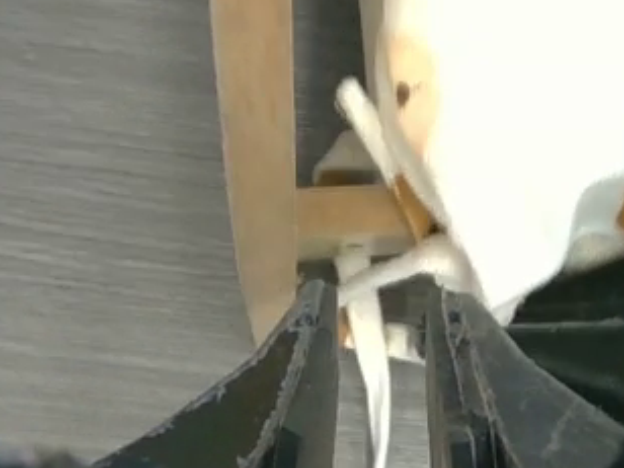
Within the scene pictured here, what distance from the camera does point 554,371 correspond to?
21.2cm

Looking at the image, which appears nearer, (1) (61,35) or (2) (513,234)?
(2) (513,234)

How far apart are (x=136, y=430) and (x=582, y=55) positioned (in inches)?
8.58

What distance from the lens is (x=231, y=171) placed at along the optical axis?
0.522 ft

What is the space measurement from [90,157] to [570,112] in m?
0.222

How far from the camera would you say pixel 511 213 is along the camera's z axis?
0.613 feet

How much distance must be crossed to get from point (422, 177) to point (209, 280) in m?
0.157

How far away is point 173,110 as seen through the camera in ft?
1.170

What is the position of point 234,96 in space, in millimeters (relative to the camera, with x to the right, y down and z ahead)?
(-12, -23, 146)

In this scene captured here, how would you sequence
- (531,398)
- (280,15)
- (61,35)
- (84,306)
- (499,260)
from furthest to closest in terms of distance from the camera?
1. (61,35)
2. (84,306)
3. (499,260)
4. (280,15)
5. (531,398)

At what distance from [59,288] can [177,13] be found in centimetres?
12.2

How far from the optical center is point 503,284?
19.3cm

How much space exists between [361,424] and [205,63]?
15.7 cm

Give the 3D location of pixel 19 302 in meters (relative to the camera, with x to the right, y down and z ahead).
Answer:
(-0.106, 0.025, 0.336)

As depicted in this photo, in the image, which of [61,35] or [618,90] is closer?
[618,90]

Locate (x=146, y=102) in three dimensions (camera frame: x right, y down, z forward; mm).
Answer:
(-65, -53, 357)

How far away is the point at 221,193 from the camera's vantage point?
348 millimetres

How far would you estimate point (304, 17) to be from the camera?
36.8cm

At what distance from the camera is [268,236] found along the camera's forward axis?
0.173m

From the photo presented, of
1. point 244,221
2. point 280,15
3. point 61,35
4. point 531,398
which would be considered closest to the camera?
point 531,398

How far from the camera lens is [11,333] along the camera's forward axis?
33.3cm

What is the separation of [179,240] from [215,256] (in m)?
0.015

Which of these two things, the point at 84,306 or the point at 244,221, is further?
the point at 84,306
